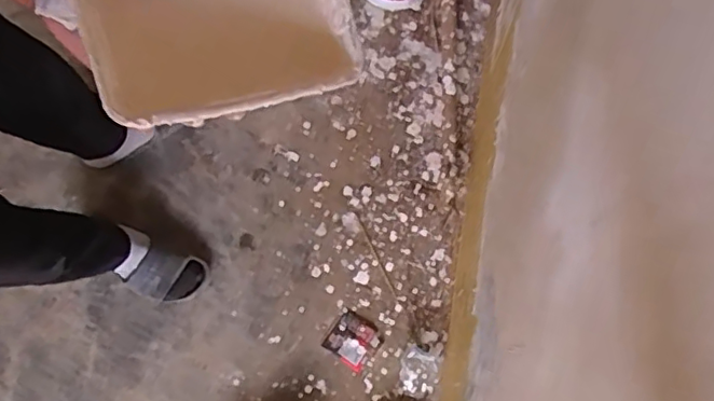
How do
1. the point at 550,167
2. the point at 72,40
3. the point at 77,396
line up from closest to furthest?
1. the point at 72,40
2. the point at 550,167
3. the point at 77,396

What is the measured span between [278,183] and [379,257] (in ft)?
0.816

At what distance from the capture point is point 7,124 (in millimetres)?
875

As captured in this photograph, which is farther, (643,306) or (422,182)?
(422,182)

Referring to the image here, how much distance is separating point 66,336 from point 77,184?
294 mm

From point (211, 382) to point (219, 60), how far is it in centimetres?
83.9

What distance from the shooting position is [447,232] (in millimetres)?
1243

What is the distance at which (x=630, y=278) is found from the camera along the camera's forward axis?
0.510m

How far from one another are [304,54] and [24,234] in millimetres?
529

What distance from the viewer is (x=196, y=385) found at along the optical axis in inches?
46.63

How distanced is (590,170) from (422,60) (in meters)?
0.720

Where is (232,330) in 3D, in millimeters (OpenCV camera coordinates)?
(-241, 252, 1205)

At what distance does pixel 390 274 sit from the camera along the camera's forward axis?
122.8cm

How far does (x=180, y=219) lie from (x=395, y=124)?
47.1 cm

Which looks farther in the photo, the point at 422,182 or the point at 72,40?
the point at 422,182

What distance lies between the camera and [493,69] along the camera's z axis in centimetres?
121.2

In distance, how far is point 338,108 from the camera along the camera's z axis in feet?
4.182

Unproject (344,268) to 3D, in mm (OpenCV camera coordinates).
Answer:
(-24, 135, 1223)

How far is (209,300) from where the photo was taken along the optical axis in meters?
1.210

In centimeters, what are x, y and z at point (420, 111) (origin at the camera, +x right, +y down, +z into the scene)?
(13.0, -18.3, 127.7)

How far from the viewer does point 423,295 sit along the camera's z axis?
1.220 metres

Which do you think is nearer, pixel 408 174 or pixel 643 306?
pixel 643 306

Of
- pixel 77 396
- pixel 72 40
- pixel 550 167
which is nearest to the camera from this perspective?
pixel 72 40
